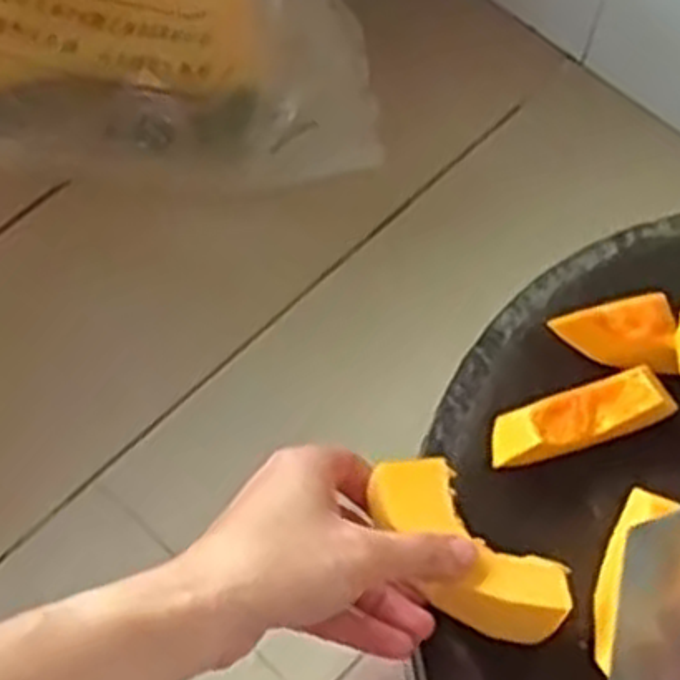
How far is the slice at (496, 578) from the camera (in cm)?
45.6
